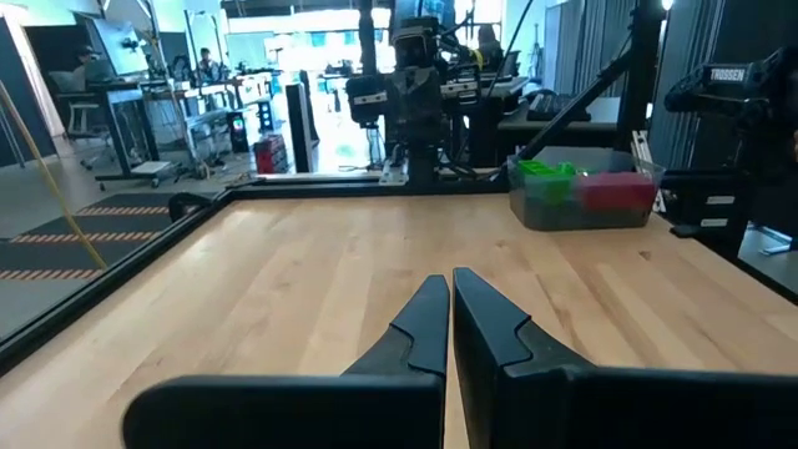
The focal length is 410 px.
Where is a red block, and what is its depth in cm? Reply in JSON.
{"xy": [607, 191], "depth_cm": 55.1}
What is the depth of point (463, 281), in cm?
9.9
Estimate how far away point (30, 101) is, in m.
4.559
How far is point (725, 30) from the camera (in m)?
2.405
